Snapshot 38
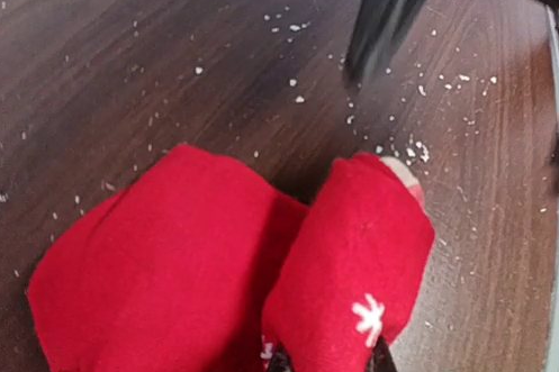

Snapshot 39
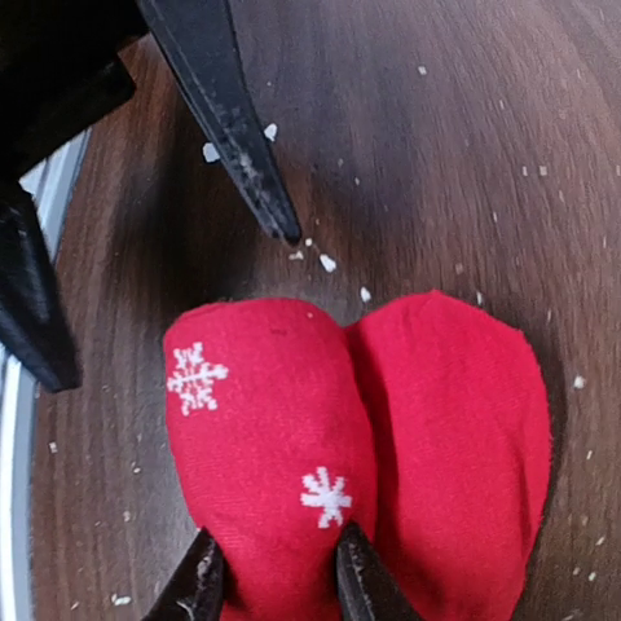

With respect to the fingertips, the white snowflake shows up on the left side of the frame.
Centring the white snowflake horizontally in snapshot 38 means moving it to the left.
